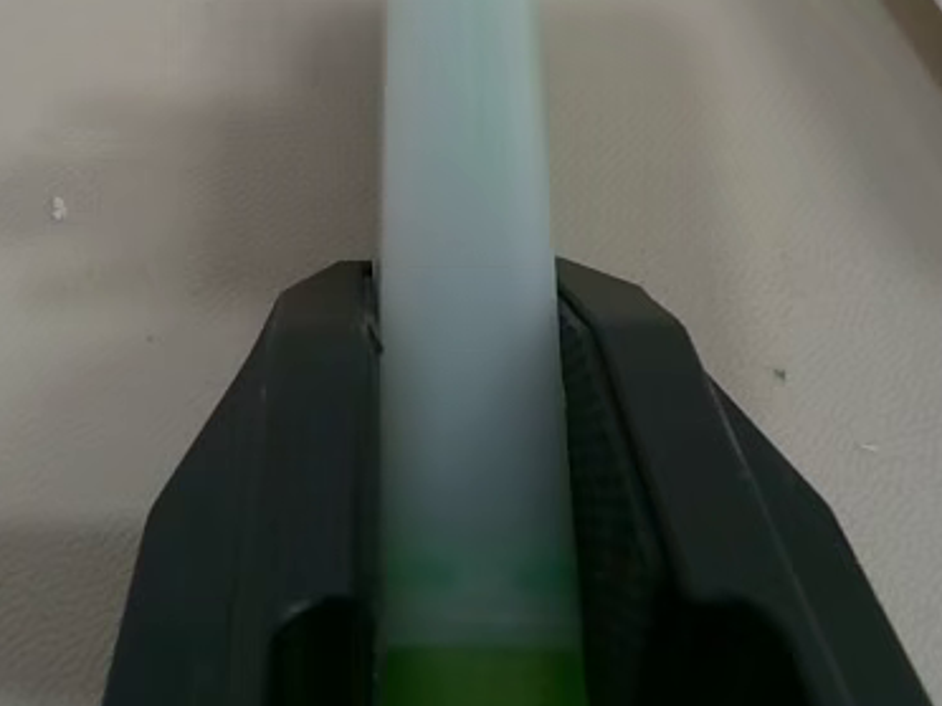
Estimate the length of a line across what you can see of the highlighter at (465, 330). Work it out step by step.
Actual size ≈ 1.5 cm
Edge pixels: (381, 330), (558, 330)
Size in pixels = 558 − 381 = 177 px
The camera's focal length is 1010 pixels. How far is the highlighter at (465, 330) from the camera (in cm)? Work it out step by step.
Distance = focal length × actual size ÷ size in pixels = 1010 × 1.5 ÷ 177 = 8.6 cm
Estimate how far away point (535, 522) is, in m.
0.075
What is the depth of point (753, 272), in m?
0.111
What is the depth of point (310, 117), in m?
0.122
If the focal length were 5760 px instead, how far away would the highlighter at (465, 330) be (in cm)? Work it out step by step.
Distance = focal length × actual size ÷ size in pixels = 5760 × 1.5 ÷ 177 = 48.8 cm
